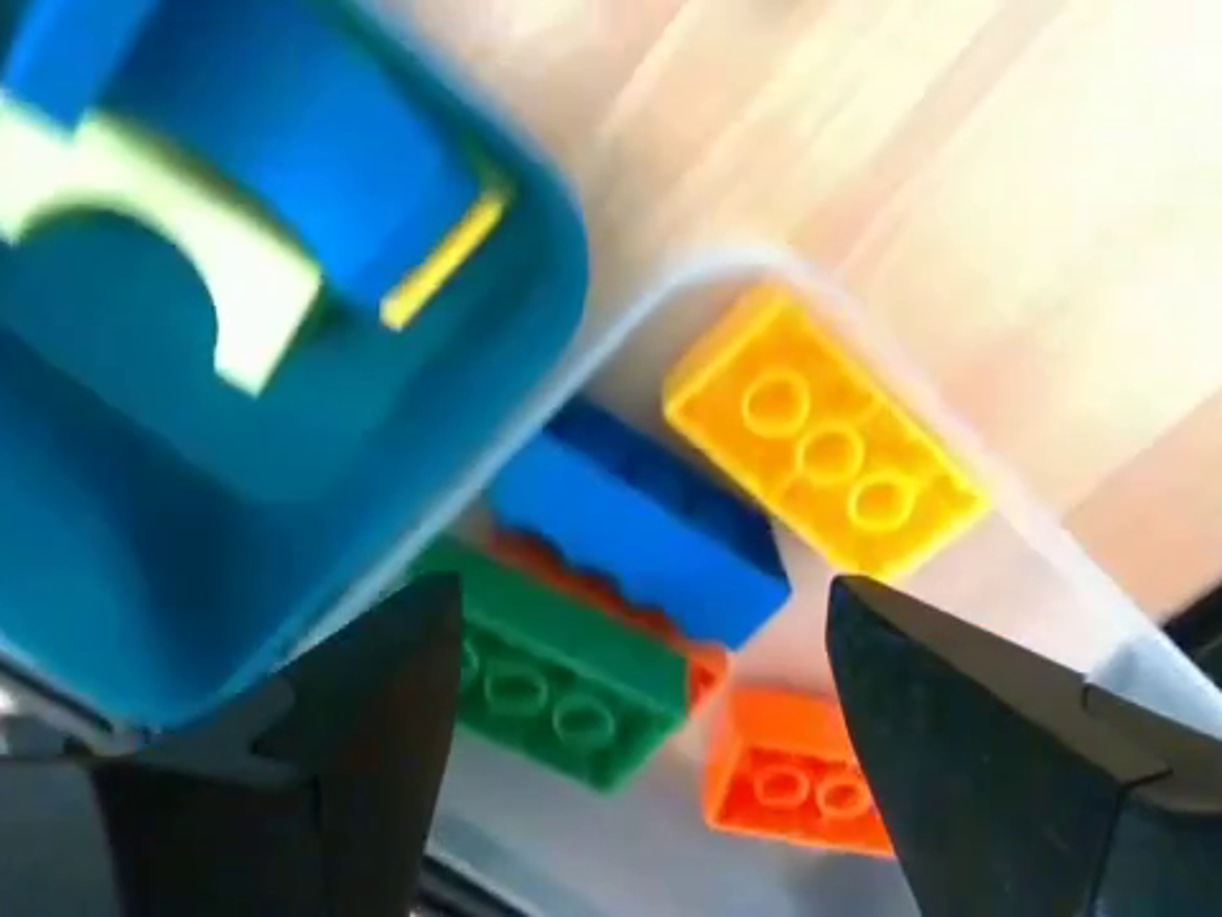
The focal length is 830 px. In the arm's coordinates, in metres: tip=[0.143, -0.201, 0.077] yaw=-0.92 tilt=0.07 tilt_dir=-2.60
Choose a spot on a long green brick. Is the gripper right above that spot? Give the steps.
Long green brick: pixel (574, 699)
Going straight down, the gripper lands at: (600, 412)
Offset right in the image: about -0.006 m
Offset up in the image: about -0.051 m
Image right, in the arm's axes = (cos(yaw), sin(yaw)) = (cos(-0.92), sin(-0.92)) = (0.606, -0.796)
Image up, in the arm's axes = (-sin(yaw), cos(yaw)) = (0.796, 0.606)
Move = offset right * image right + offset up * image up = -0.006 * (0.606, -0.796) + (-0.051) * (0.796, 0.606) = (-0.044, -0.026) m
Goal = tip + move = (0.143, -0.201) + (-0.044, -0.026) = (0.099, -0.227) m
Length of the move = sqrt((-0.044)^2 + (-0.026)^2) = 0.051 m
Lined up (within 0.02 m)? 0.051 >= 0.02, so no
